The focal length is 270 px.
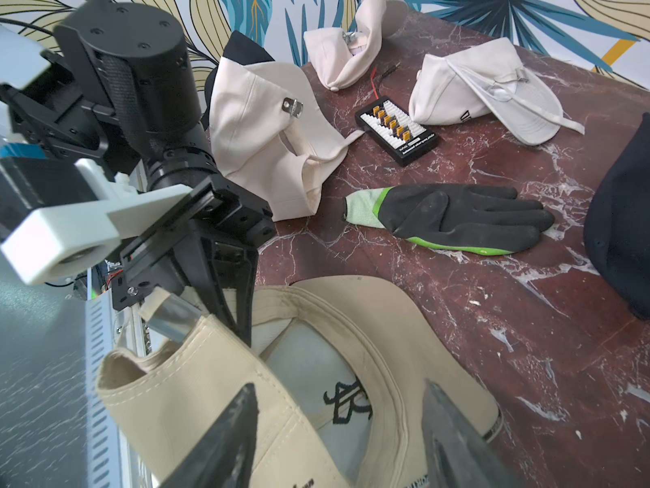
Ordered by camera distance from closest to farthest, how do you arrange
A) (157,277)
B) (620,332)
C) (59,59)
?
(157,277), (59,59), (620,332)

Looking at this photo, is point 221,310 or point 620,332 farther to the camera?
point 620,332

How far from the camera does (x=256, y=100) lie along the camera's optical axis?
0.36 m

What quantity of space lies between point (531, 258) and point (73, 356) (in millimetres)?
605

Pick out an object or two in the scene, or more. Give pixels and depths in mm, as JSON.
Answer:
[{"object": "metal buckle", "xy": [173, 318], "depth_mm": 158}]

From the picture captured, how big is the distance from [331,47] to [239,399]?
24.06 inches

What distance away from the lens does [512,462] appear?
224 millimetres

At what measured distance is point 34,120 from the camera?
0.21 metres

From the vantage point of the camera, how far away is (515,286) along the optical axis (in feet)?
0.95

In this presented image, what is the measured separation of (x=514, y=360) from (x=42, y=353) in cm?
60.9

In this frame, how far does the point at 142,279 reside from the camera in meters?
0.20

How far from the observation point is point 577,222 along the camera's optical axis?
0.30 metres

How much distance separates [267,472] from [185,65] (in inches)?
9.26

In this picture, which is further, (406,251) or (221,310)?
(406,251)

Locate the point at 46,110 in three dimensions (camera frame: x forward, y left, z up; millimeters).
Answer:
(213, 207, 93)

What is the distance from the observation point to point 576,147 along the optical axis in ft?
1.15

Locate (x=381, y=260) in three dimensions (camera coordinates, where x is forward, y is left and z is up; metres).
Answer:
(0.347, -0.073, -0.019)

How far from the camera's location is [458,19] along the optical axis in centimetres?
59.3
